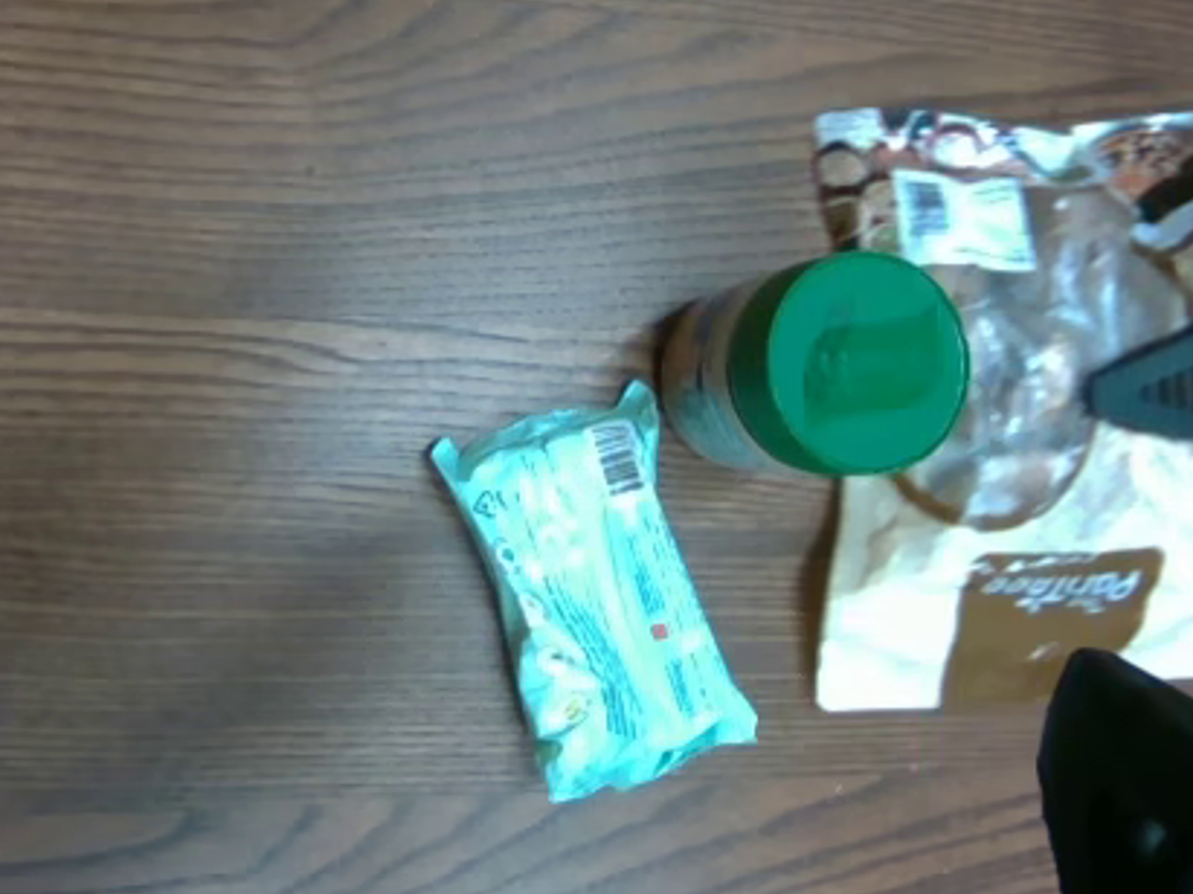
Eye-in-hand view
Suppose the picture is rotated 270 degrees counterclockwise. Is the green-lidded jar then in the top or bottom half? Bottom
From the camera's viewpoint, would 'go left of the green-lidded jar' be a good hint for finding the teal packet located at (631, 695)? Yes
